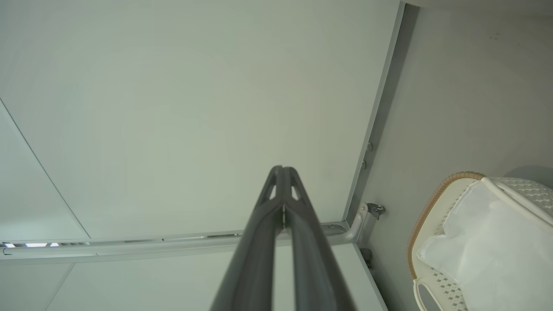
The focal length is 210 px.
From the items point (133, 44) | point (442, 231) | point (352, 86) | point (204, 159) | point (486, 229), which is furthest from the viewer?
point (204, 159)

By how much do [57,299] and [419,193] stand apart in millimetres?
1236

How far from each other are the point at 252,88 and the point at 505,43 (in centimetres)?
59.0

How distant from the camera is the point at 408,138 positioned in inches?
26.39

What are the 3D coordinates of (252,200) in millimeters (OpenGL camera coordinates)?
(-101, -194, -885)

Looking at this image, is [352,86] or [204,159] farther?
[204,159]

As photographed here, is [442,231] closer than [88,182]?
Yes

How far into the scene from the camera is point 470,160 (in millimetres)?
470

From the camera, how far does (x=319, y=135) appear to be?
771 millimetres

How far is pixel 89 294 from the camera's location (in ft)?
2.256

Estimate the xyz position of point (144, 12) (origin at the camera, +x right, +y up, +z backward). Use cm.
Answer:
(-34.4, 36.8, -53.3)

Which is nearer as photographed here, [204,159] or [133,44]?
[133,44]

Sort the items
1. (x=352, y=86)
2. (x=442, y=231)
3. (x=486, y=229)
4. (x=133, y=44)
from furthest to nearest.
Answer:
(x=352, y=86), (x=133, y=44), (x=442, y=231), (x=486, y=229)

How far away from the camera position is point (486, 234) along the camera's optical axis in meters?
0.392

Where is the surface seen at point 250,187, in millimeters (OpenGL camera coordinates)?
(-103, -134, -860)

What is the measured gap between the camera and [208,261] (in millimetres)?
818

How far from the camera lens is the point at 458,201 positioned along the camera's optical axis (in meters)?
0.394

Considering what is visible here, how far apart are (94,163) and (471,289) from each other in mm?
1104

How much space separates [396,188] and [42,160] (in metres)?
1.228

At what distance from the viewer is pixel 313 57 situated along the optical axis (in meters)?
0.631

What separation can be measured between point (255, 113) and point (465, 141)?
22.25 inches

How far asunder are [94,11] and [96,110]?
27.2 centimetres

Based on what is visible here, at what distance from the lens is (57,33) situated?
0.521 m
